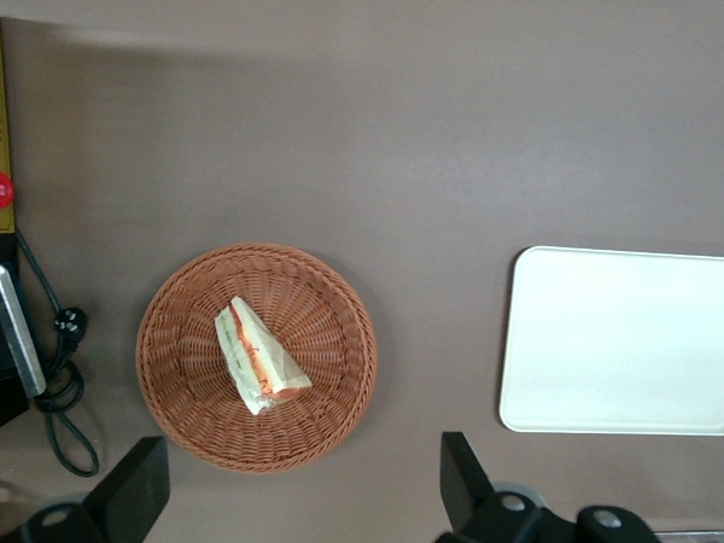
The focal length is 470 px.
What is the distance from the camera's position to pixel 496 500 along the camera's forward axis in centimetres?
10.6

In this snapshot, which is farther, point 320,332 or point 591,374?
point 591,374

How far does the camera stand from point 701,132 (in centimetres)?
63.5

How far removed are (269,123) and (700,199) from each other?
0.60m

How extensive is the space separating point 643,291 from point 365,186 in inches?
16.52

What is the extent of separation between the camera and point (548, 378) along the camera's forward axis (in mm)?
658

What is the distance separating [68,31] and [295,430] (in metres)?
0.57

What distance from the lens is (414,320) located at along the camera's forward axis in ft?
2.09

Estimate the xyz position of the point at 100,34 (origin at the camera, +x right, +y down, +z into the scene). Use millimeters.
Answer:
(-315, -286, 573)

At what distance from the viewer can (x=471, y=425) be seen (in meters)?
0.66

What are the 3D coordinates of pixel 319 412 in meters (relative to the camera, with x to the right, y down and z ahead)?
(-0.057, 0.189, 0.623)

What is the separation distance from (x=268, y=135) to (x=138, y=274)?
0.25 meters

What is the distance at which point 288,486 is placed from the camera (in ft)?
2.14

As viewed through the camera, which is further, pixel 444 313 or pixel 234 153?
pixel 444 313

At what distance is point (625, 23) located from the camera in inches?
24.16

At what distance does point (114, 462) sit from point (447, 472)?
644 millimetres

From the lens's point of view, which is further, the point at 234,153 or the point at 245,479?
the point at 245,479

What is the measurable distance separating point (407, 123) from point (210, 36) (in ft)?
0.87

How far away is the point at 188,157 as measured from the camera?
595 mm

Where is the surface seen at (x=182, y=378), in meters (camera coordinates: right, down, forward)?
(-0.234, 0.140, 0.609)

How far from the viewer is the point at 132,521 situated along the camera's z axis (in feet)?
0.39
